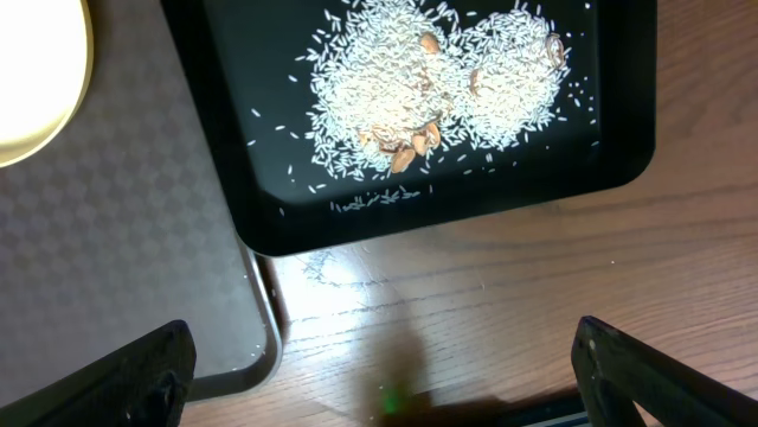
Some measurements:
What's the horizontal offset of the yellow plate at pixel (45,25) from the tool tip in this view? Measure in millimeters.
205 left
What's the horizontal offset of the black tray at pixel (241,37) from the tool tip in this view? Measure in millimeters.
88 left
quick one: wrist camera frame, up or down for the fingers to point at the black tray at pixel (241,37)
up
how far is the yellow plate off the gripper line vertically in the hand cam
Measure in millimeters.
78 up
